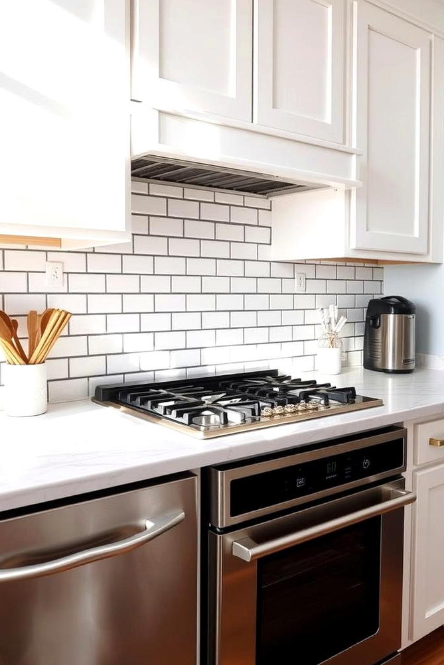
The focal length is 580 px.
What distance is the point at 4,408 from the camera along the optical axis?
1675mm

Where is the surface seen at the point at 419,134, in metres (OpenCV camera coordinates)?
(0.82, -0.83, 2.40)

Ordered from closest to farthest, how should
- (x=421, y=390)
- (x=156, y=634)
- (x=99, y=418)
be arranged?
1. (x=156, y=634)
2. (x=99, y=418)
3. (x=421, y=390)

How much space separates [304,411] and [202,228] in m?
0.83

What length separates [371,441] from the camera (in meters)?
1.69

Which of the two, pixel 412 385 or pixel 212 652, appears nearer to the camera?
pixel 212 652

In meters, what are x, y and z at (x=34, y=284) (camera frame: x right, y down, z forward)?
(-0.57, -0.15, 1.75)

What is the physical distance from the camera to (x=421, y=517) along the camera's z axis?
196cm

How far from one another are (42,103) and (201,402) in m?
0.90

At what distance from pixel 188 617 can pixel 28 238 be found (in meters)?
1.04

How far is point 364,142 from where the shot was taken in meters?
2.14

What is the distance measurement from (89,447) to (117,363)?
629mm

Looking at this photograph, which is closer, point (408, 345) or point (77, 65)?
point (77, 65)

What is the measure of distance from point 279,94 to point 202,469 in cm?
120

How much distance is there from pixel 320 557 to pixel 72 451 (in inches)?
30.9

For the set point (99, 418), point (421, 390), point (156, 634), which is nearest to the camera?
point (156, 634)

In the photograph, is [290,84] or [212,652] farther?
[290,84]

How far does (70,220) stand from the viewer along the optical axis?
1439 mm

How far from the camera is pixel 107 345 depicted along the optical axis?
6.30 ft

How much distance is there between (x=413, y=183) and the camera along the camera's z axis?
2395 millimetres

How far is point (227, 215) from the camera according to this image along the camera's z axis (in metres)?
2.20

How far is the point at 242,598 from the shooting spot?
1405 millimetres

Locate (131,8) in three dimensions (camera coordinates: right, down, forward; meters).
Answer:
(-0.24, -0.86, 1.53)
